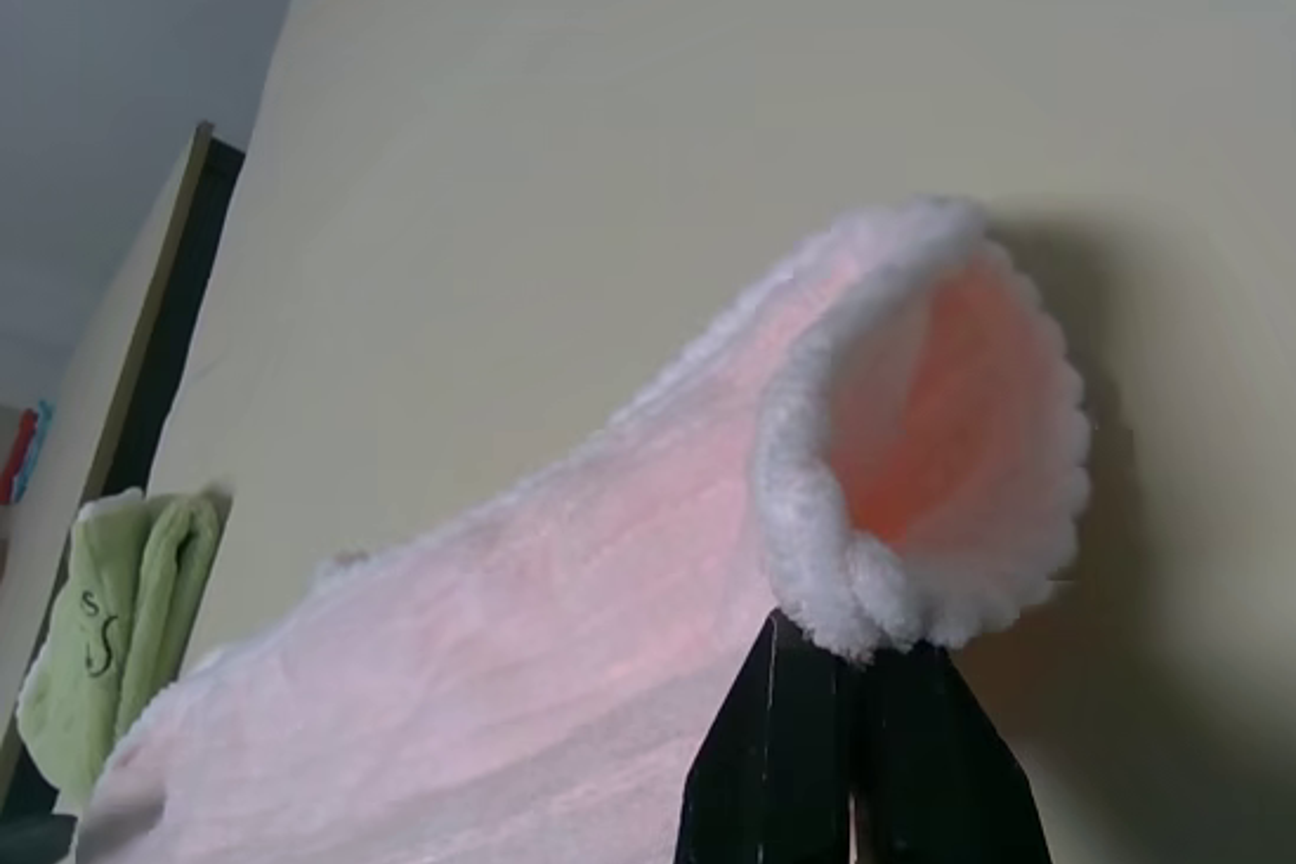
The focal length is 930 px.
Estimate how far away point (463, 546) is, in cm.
24.0
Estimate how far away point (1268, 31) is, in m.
0.136
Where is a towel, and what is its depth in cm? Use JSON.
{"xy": [138, 553], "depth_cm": 51.3}
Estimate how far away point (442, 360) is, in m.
0.348
